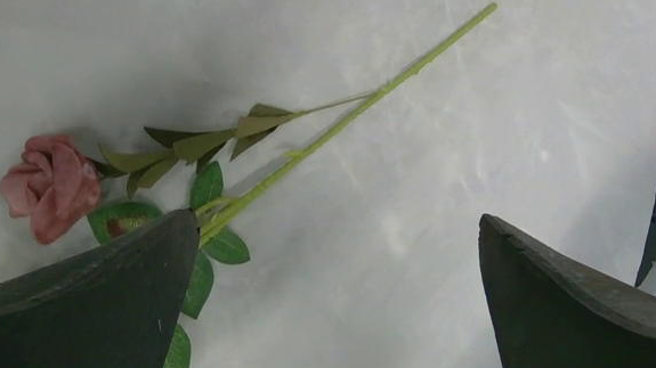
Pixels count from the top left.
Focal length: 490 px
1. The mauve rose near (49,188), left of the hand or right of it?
left
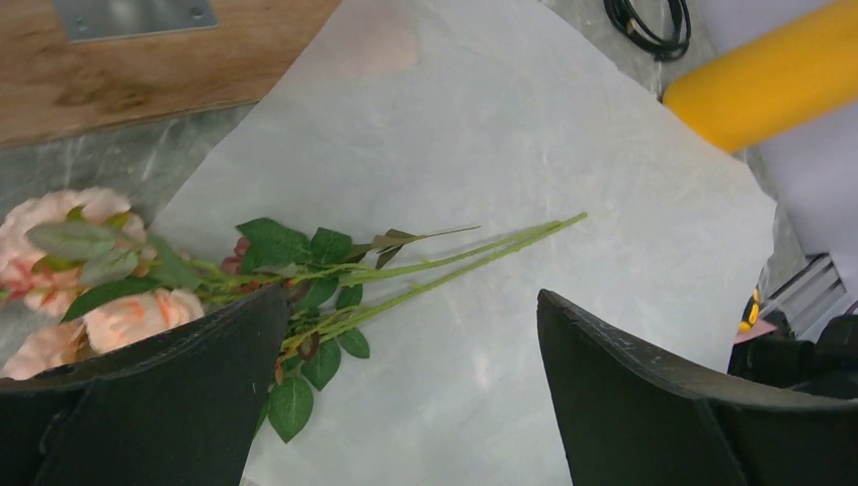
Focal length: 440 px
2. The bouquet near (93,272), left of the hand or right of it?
left
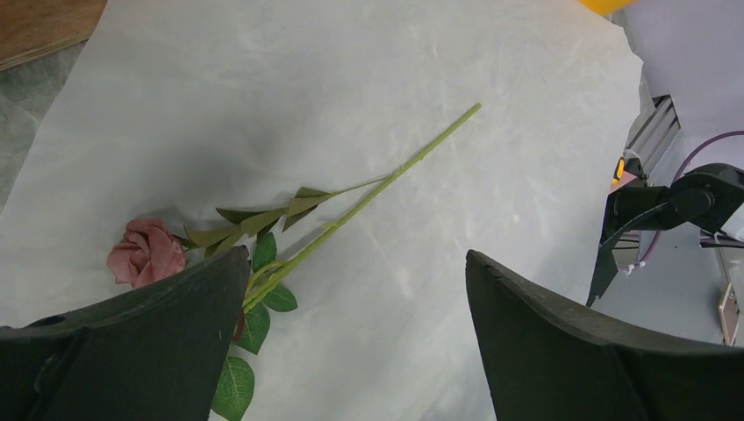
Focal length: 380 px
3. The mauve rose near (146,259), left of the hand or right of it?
left
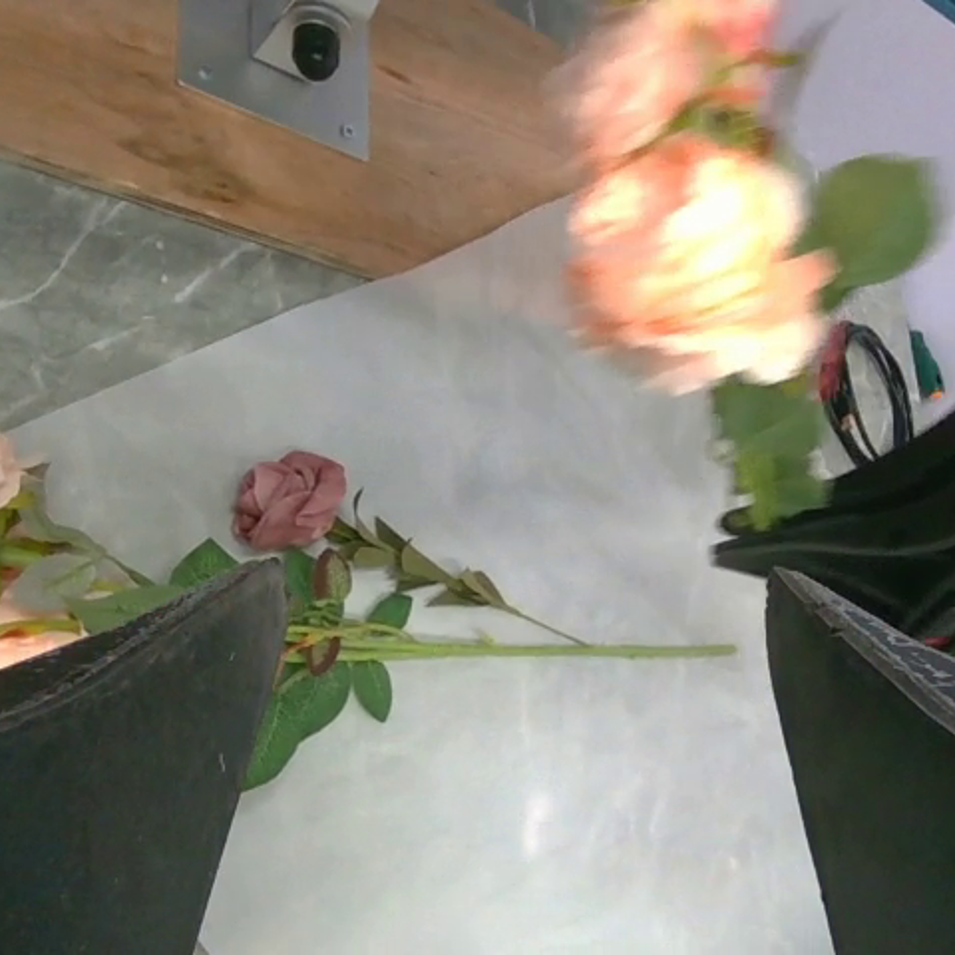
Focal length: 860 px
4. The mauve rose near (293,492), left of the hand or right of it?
left
